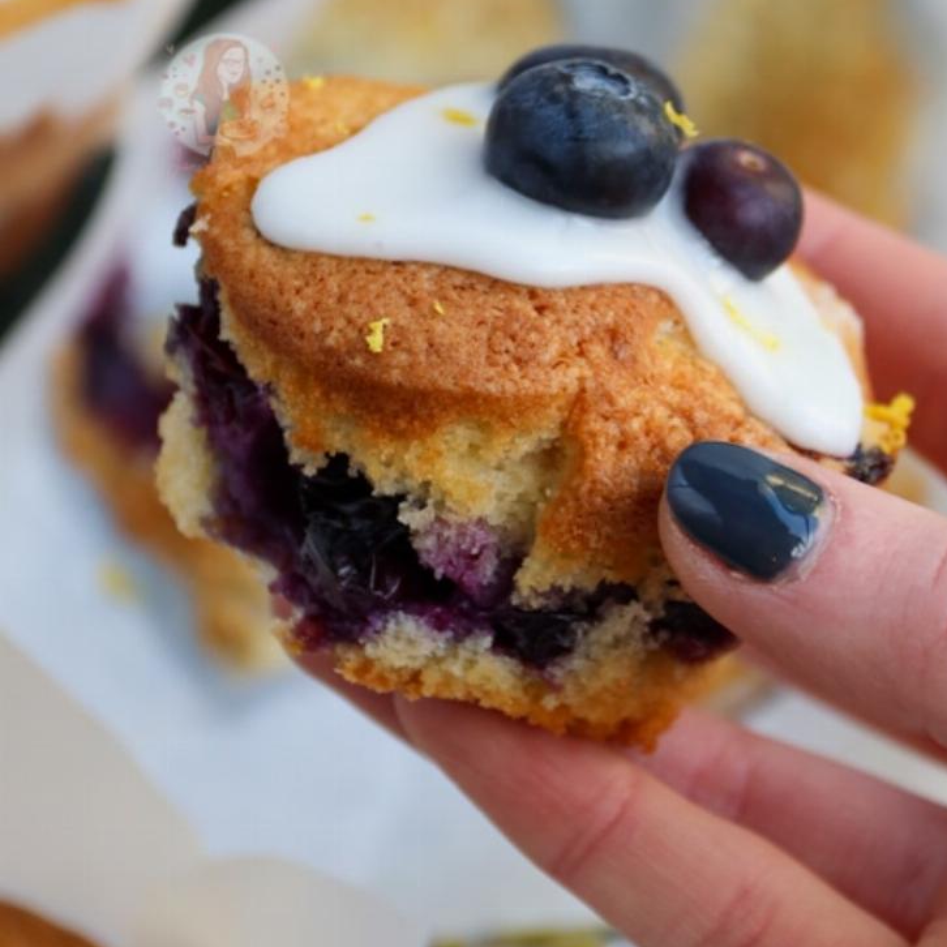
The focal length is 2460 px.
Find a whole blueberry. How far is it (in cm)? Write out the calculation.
Pixel: (582, 140)
Edges: (491, 112), (675, 165)
Size in the image = sqrt((675 - 491)**2 + (165 - 112)**2) = 191 px
True size ~ 1.8 cm
Distance = focal length * true size / size in the image = 2460 * 1.8 / 191 = 23.2 cm
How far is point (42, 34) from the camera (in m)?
0.342
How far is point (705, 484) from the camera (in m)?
0.227
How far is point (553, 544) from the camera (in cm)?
23.7
